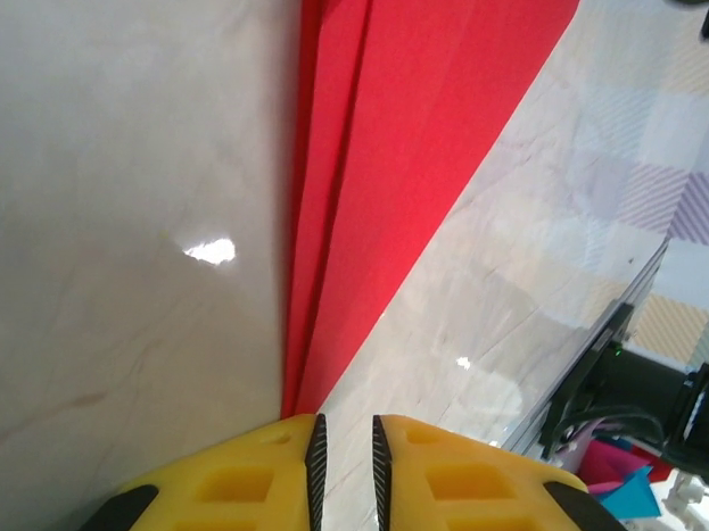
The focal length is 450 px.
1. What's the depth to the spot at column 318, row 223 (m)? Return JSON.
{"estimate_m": 0.075}
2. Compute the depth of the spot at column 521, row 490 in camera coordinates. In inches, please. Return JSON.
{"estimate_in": 2.4}
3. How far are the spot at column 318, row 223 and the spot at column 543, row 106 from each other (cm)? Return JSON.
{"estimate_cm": 9.3}
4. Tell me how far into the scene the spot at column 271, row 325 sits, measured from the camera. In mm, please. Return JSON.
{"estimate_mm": 75}
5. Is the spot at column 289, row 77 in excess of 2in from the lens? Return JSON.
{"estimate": true}
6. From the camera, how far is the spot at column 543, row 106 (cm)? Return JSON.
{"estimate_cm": 13.2}
